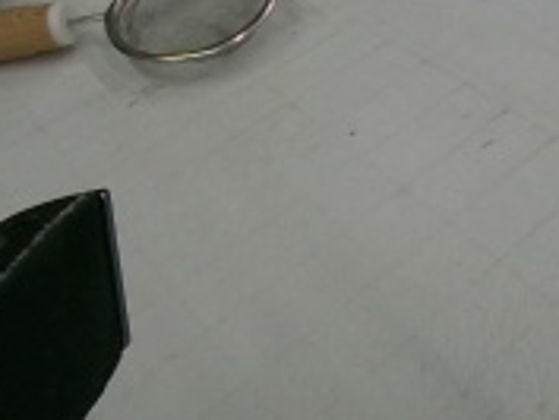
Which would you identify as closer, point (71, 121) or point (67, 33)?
point (71, 121)

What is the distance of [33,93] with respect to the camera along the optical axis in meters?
0.276

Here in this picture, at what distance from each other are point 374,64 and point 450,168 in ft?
0.198

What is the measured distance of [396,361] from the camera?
0.545 ft

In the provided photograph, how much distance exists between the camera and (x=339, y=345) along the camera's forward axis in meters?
0.173

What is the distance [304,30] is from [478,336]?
149 mm

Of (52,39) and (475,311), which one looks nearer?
(475,311)

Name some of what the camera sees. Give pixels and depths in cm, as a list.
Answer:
- strainer (191, 1): 29.9 cm

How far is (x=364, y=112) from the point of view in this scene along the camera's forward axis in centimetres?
22.9

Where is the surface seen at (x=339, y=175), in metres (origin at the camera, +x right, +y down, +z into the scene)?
(0.019, -0.011, 0.212)

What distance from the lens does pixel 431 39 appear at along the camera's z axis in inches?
9.74

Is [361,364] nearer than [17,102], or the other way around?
[361,364]

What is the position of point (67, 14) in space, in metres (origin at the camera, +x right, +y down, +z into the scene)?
(-0.083, -0.079, 0.285)

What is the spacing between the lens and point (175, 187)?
0.224 metres

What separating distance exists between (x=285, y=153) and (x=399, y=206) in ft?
0.147

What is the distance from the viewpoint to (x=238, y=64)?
10.31 inches

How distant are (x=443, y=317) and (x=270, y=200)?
0.067m

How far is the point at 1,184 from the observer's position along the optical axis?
243 millimetres
